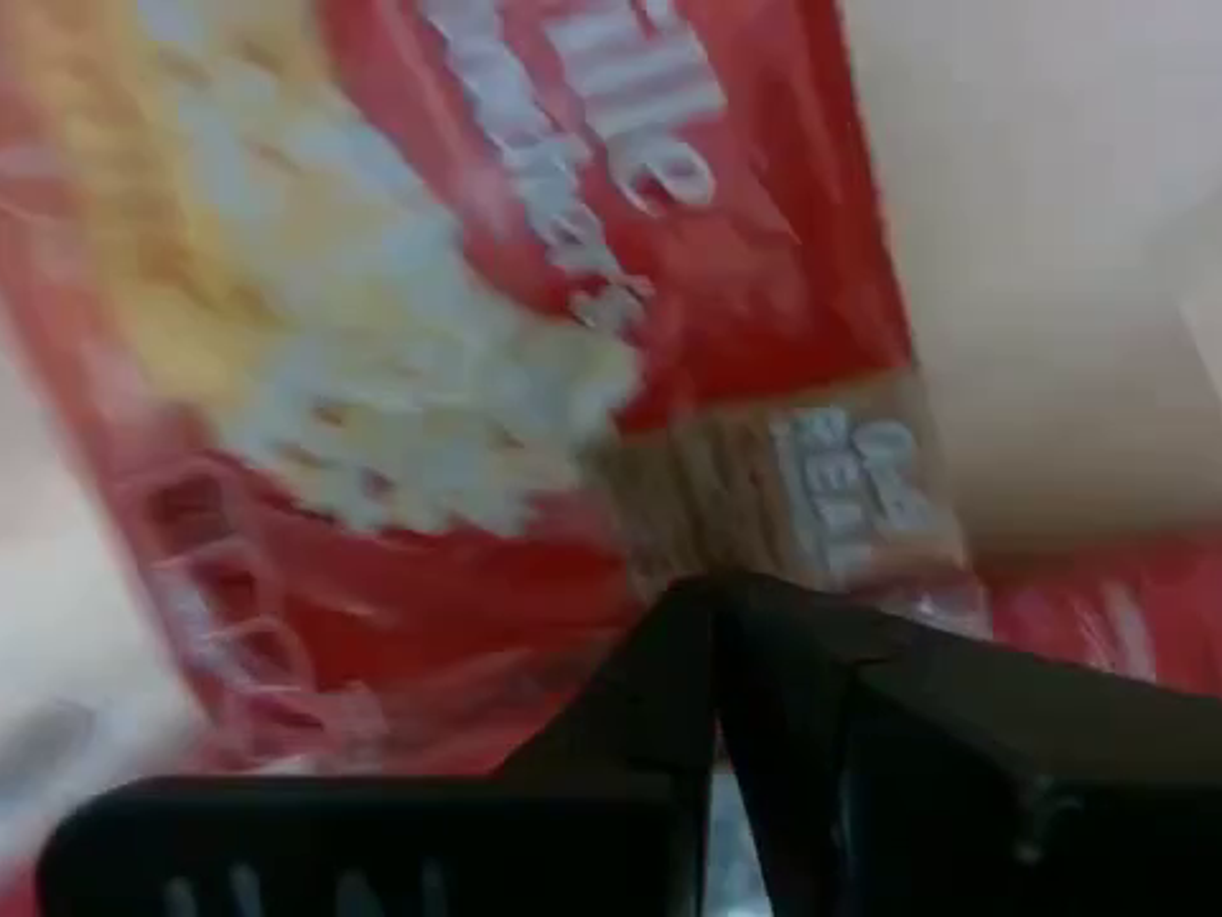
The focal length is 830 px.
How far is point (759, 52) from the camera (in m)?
0.088
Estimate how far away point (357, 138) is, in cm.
9.3
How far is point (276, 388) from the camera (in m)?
0.101
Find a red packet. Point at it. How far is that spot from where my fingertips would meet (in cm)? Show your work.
Where the fingertips would meet: pixel (710, 610), depth: about 11.0 cm
Red packet: pixel (451, 334), depth: about 10.0 cm
Forward = object depth - fingertip depth = 10.0 - 11.0 = -1.0 cm
Right of the fingertips: about -3.2 cm
Down from the fingertips: about -3.5 cm
Straight-line distance = sqrt(forward^2 + right^2 + down^2) = sqrt((-1.0)^2 + (-3.2)^2 + (-3.5)^2) = 4.8 cm
